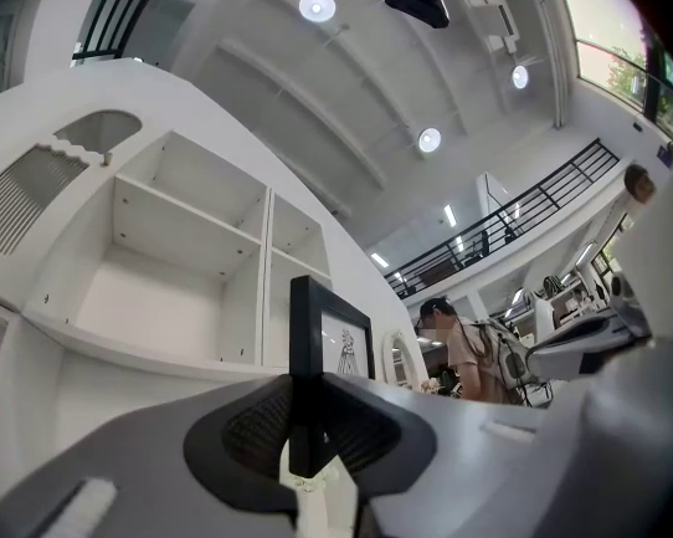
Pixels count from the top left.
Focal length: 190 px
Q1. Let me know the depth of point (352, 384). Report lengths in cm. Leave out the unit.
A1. 8.2

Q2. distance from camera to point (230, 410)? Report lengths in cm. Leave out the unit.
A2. 5.3

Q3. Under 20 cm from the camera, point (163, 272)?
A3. No.

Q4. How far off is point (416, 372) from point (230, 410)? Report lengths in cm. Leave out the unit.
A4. 168.4

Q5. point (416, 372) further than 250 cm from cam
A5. No.

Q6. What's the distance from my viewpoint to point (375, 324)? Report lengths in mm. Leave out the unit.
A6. 1354

